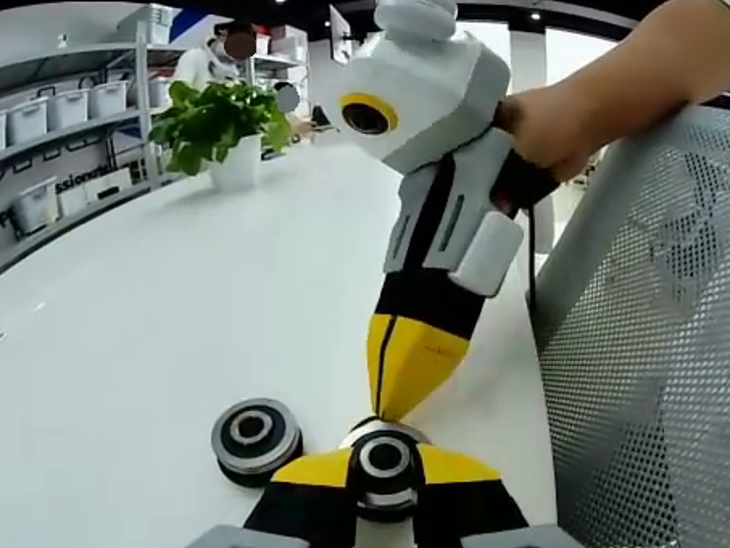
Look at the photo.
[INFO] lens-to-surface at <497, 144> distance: 12.6 cm
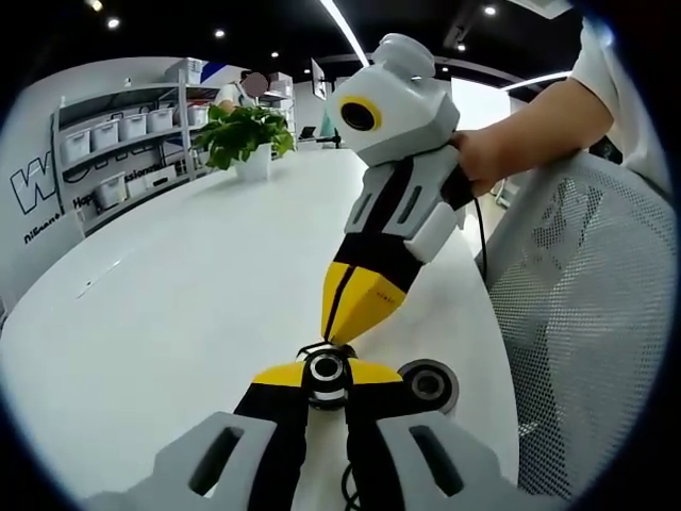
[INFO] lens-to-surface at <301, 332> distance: 17.1 cm
